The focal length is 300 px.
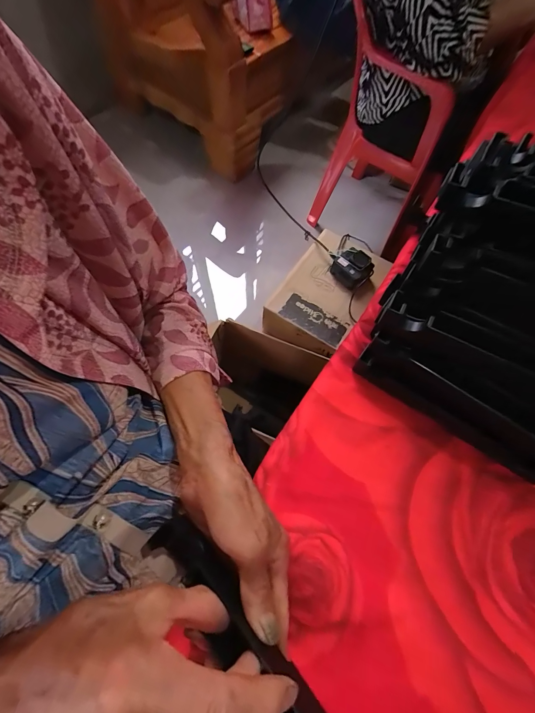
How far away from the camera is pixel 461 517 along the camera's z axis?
274 mm

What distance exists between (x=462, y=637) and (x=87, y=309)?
37.2 centimetres

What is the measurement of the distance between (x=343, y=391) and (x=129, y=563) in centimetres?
24.1

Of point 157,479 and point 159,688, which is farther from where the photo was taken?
point 157,479

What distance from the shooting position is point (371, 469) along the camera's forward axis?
291 millimetres

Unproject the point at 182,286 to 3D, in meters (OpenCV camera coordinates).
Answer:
(-0.096, -0.079, 0.343)

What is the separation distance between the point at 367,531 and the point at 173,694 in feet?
0.62

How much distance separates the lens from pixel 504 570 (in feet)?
0.85

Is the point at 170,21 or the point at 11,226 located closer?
the point at 11,226

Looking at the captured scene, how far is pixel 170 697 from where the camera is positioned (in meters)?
0.13

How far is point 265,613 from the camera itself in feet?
0.65

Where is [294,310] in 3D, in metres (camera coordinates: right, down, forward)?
(0.067, -0.114, 0.748)

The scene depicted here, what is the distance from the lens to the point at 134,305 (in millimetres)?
264

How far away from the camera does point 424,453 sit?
0.973 feet

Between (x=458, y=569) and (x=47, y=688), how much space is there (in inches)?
11.47

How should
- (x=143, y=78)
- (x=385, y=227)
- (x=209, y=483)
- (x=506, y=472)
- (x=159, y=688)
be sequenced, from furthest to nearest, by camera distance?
(x=385, y=227) → (x=143, y=78) → (x=506, y=472) → (x=209, y=483) → (x=159, y=688)

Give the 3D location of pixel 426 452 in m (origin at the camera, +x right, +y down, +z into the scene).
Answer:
(0.155, 0.094, 0.297)

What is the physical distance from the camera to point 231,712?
0.13 meters

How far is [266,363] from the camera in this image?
2.470ft

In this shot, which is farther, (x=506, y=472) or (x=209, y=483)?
(x=506, y=472)

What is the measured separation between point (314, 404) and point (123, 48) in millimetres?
1522

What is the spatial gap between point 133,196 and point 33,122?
9.3cm

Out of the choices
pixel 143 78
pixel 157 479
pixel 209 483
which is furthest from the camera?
pixel 143 78
